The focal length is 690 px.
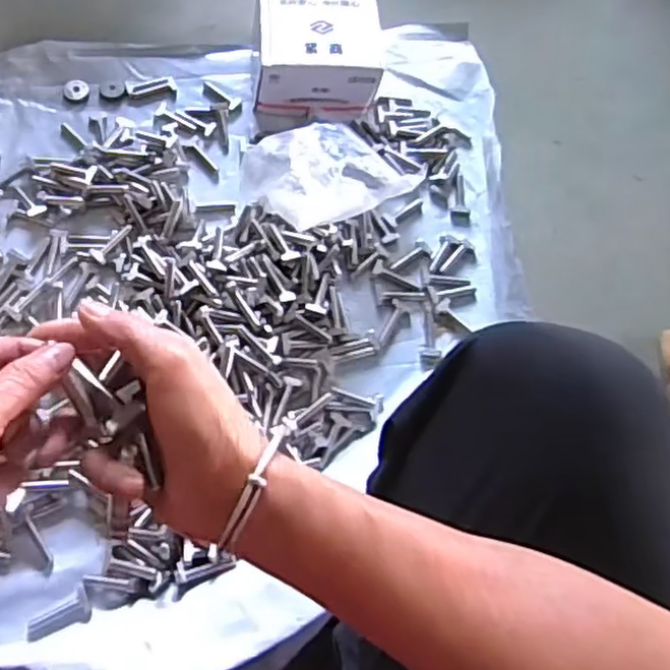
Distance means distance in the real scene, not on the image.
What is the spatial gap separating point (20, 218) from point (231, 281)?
24.9cm

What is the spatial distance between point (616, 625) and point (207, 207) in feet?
1.954

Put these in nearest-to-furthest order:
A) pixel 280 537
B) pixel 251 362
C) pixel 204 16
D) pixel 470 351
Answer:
1. pixel 280 537
2. pixel 470 351
3. pixel 251 362
4. pixel 204 16

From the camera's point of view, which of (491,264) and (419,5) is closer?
(491,264)

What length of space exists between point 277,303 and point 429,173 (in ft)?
0.867

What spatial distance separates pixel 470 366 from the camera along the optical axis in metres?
0.376

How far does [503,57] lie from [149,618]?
0.816 meters

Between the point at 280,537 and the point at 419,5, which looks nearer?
the point at 280,537

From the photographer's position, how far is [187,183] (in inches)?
30.18

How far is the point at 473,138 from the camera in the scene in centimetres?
86.0

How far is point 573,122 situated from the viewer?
94.5cm

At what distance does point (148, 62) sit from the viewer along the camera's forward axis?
2.677 feet

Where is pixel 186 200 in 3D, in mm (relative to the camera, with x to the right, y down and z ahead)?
(-169, -153, 757)

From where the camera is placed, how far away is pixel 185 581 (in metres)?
0.626

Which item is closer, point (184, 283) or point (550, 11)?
point (184, 283)

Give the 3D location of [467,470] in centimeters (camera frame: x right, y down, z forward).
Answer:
(6.0, 6.1, 35.9)

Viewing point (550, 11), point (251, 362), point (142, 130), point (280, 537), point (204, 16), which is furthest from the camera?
point (550, 11)

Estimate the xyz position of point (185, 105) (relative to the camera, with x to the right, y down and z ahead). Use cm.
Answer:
(-18.3, -28.3, 80.0)

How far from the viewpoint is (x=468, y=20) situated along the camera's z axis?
925 mm

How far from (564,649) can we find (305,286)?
49.0 cm

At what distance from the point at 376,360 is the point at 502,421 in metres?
0.383

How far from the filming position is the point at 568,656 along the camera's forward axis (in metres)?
0.285

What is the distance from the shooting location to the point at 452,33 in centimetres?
90.4
